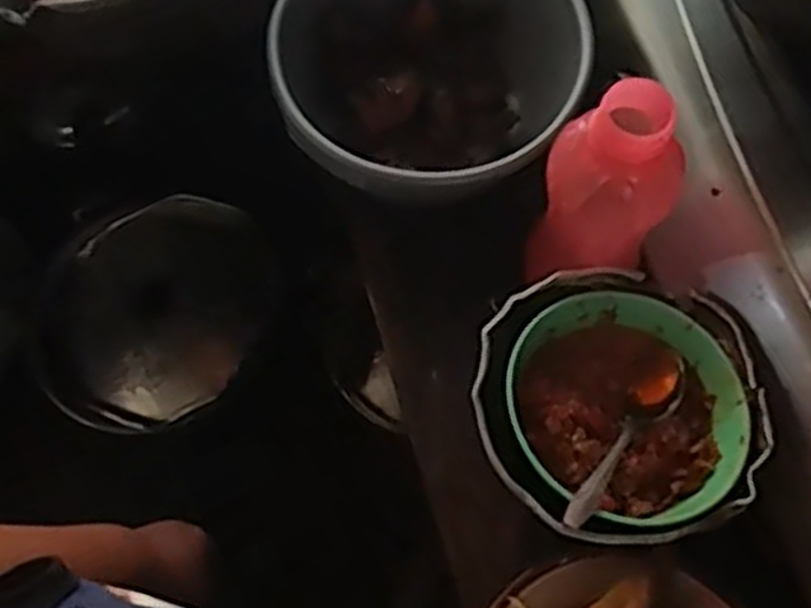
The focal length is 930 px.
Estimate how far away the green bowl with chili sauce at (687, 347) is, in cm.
61.0
